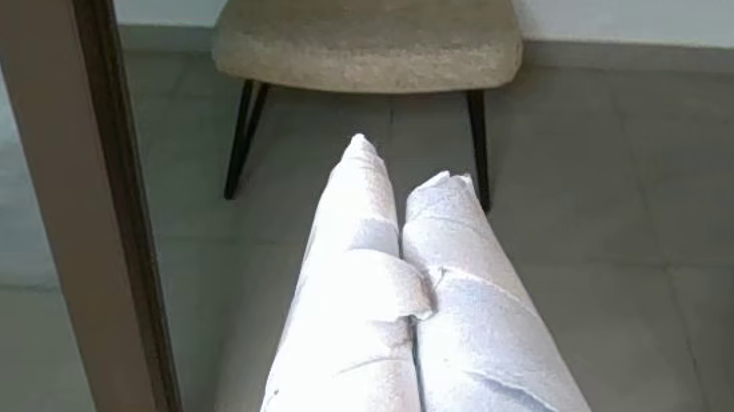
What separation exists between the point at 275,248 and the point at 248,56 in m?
0.40

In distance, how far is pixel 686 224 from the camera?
1949 mm

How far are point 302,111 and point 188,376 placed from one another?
858 millimetres

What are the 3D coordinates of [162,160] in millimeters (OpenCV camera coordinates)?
(-487, -102, 2035)

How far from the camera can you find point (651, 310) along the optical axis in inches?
68.72

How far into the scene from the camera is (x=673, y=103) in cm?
228.7

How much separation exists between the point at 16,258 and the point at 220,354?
69.5 centimetres

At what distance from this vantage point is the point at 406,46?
70.08 inches

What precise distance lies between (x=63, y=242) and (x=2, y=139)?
0.14m

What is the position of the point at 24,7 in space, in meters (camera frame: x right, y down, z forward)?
(-0.302, -0.173, 0.762)

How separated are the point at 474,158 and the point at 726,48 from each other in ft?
3.10

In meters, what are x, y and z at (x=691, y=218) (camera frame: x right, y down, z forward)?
(0.714, 0.032, 1.965)

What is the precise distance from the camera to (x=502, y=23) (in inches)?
72.80

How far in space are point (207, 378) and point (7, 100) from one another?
855 mm

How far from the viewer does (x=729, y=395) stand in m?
1.59

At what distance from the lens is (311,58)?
1.78 meters

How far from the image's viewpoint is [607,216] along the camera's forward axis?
195.2 centimetres

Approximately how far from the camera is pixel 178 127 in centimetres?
214.3
